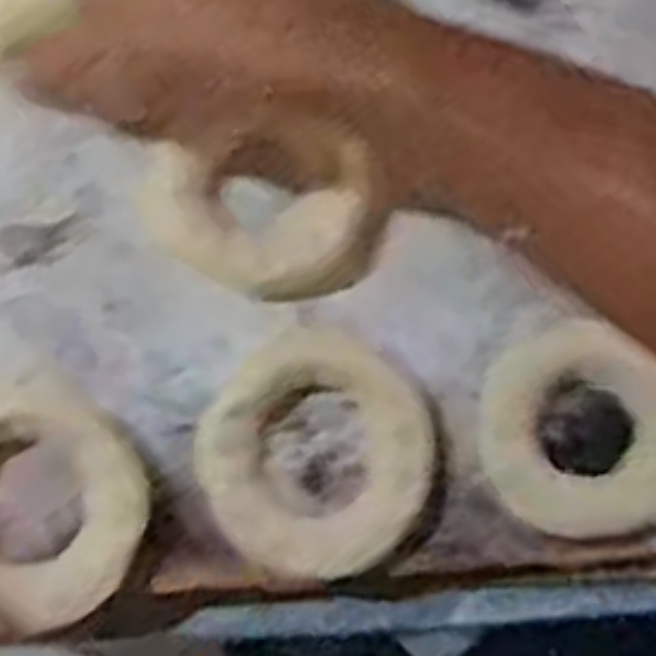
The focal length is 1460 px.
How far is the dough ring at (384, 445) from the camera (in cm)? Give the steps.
Opposite edges: (316, 328), (316, 581)
True span: about 8.7 cm
Span in the image = 581 - 328 = 253 px
Distance = focal length * true span / span in the image = 1460 * 8.7 / 253 = 50.2 cm
